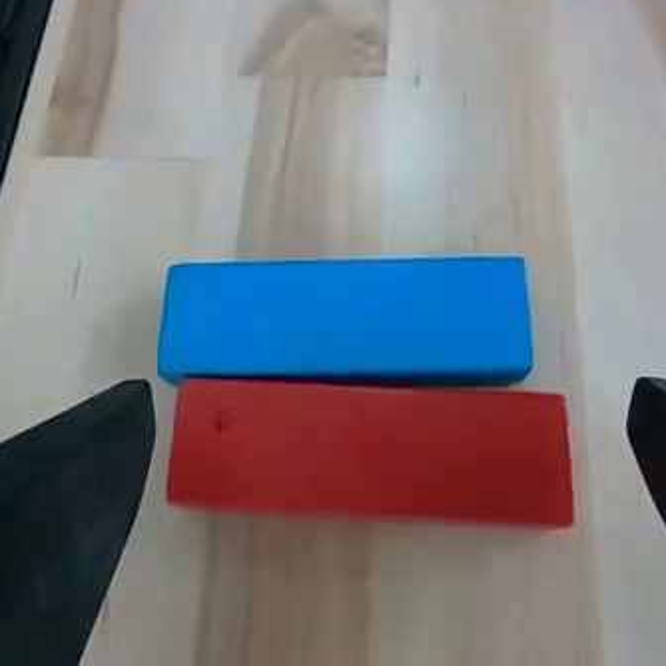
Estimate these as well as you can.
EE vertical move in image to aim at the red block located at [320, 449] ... down
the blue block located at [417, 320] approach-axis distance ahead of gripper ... 25 millimetres
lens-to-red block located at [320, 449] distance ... 123 millimetres
